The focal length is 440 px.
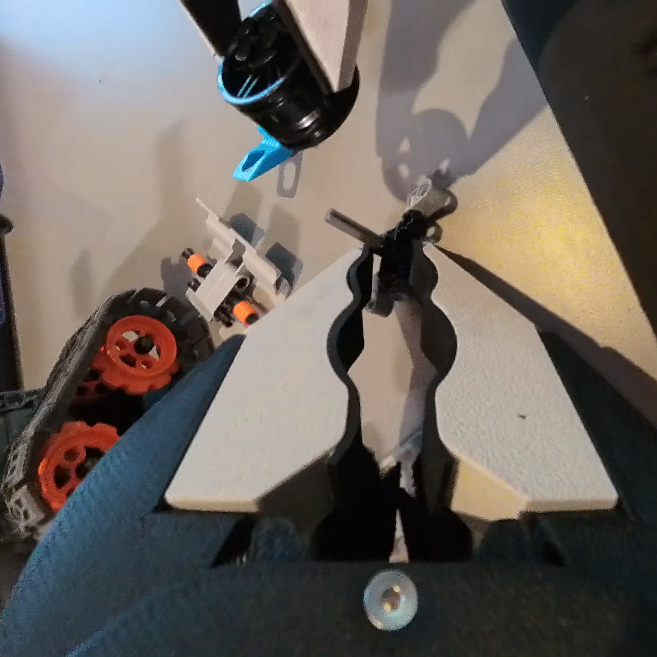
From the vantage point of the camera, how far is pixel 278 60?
10.1cm

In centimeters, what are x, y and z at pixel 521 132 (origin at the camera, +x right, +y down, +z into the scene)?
(6.1, -6.1, 12.4)

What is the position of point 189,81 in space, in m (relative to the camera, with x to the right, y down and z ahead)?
(-0.069, -0.129, 0.233)

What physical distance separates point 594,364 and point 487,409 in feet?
0.20

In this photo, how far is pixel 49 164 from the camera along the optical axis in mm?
341

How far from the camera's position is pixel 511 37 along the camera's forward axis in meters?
0.12

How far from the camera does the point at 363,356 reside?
6.61 inches

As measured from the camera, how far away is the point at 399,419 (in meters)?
0.16

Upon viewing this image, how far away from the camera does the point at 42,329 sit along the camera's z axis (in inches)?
13.79

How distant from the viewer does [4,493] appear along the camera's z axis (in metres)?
0.17

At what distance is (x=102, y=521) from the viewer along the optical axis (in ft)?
0.23

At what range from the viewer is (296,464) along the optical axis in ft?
0.23

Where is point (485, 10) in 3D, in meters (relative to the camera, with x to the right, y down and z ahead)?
(0.052, -0.104, 0.129)
